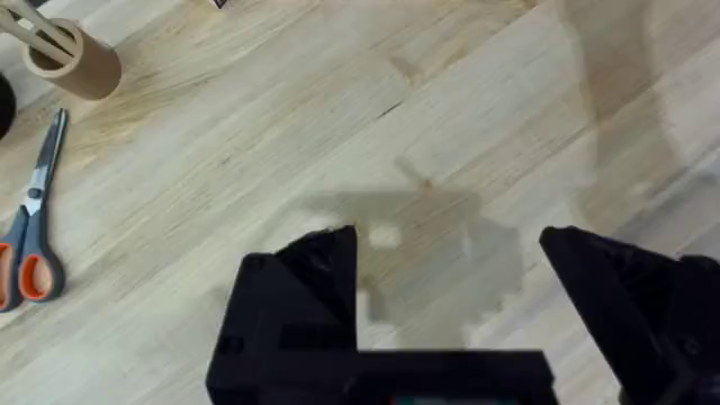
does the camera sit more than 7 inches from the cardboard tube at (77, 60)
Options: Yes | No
Yes
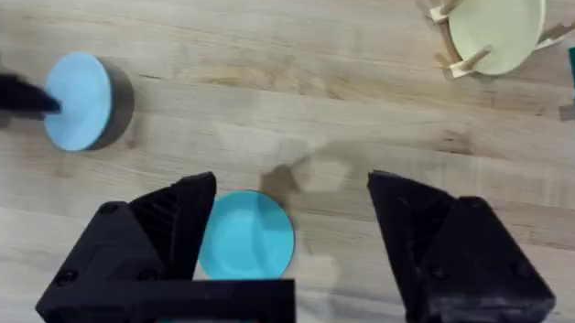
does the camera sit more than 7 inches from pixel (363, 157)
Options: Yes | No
Yes
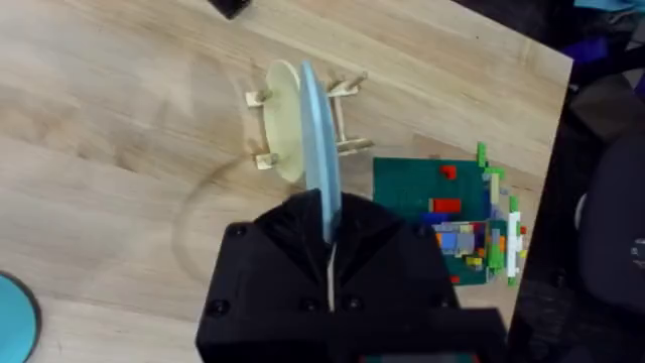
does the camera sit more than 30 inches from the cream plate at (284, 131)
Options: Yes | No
No
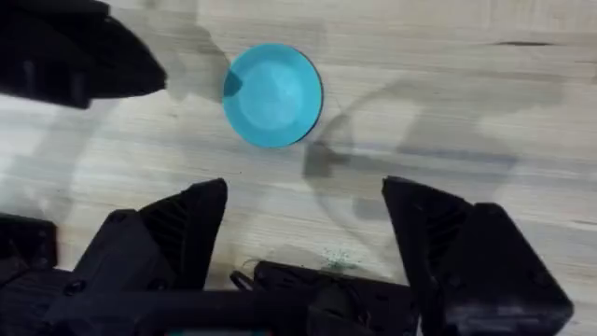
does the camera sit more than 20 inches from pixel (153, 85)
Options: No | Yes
No
